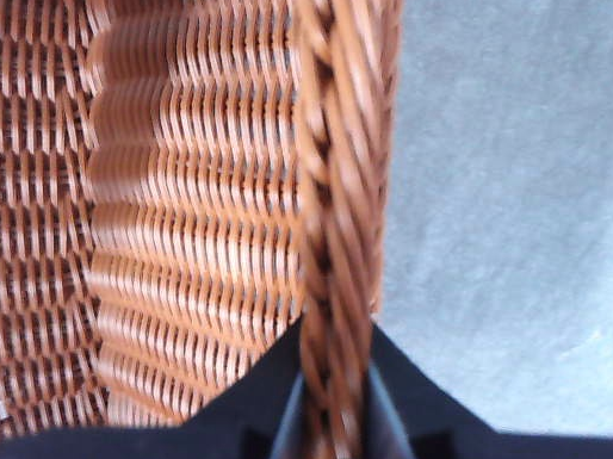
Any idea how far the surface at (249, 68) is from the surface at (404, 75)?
Roughly 99 mm
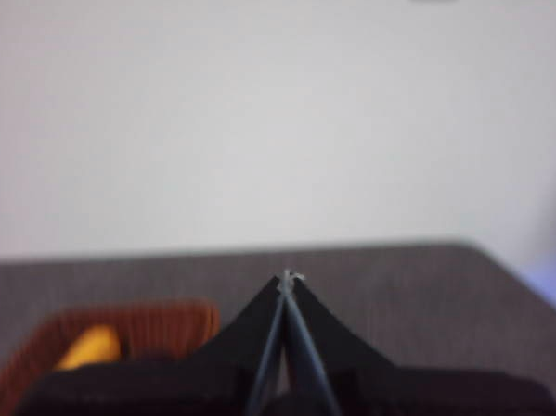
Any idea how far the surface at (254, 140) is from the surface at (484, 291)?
Roughly 434 mm
